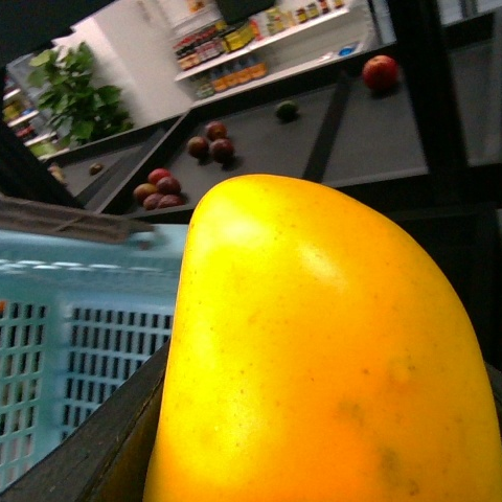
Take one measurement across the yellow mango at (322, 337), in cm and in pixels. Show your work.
Physical size ≈ 5.3 cm
Edges: (172, 337), (476, 337)
Size in the image = 476 - 172 = 304 px
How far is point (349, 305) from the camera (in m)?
0.065
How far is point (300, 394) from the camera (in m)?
0.062
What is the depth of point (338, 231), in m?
0.071
